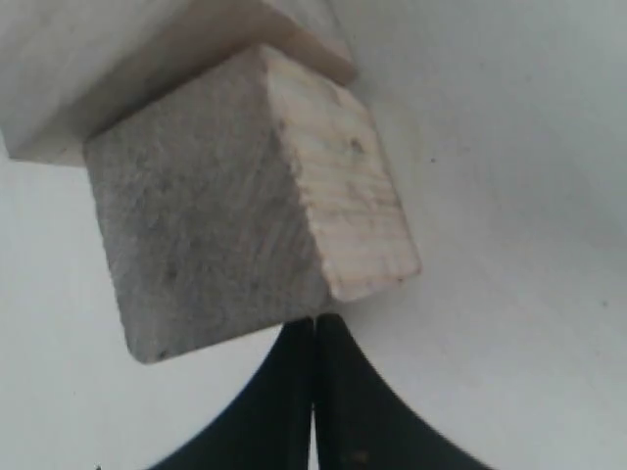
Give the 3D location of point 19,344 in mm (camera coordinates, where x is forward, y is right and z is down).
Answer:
(201, -121, 53)

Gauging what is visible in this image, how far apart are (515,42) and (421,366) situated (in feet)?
0.254

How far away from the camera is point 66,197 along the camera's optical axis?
0.185 meters

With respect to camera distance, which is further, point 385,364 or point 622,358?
point 385,364

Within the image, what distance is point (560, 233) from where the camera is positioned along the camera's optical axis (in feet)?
0.337

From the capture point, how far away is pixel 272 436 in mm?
68

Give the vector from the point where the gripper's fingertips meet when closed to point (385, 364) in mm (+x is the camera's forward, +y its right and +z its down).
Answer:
(2, 17, 4)

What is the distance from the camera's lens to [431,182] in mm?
115

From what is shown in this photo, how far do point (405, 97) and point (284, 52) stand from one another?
0.040m

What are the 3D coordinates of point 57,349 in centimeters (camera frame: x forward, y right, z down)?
(18.8, -9.8, 5.1)

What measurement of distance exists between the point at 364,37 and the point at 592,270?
0.248ft

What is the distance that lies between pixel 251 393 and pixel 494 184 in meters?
0.069

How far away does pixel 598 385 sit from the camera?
0.100 metres

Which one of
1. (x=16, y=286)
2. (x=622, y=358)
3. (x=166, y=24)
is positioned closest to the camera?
(x=166, y=24)

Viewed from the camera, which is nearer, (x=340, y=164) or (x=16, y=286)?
(x=340, y=164)

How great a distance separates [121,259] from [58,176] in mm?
117

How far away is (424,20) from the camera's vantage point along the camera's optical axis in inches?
4.59

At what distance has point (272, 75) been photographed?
0.256 ft

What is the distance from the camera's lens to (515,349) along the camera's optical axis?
0.353 feet

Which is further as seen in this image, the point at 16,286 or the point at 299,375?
the point at 16,286

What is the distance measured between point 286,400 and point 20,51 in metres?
0.079

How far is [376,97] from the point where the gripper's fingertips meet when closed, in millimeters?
66

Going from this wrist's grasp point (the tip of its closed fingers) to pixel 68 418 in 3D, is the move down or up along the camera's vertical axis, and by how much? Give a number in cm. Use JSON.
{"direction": "down", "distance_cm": 4.2}

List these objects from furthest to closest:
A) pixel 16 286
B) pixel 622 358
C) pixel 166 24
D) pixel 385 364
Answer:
pixel 16 286, pixel 385 364, pixel 622 358, pixel 166 24

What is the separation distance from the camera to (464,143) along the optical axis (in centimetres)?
11.2

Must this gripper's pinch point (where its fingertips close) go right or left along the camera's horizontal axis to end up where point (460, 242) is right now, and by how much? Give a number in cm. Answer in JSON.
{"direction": "right", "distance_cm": 3.3}

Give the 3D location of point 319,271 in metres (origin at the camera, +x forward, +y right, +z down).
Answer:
(0.072, 0.001, 0.008)
